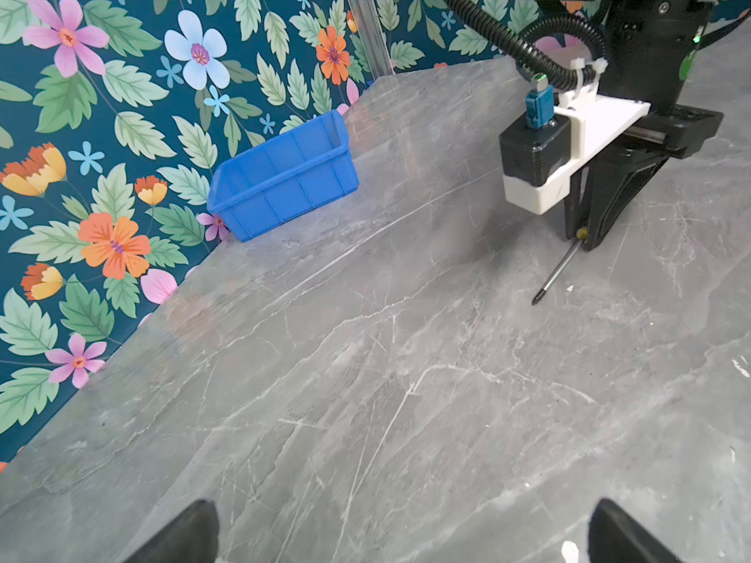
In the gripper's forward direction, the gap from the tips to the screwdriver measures 23.7 cm.
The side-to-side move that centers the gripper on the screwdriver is 13.2 cm to the right.
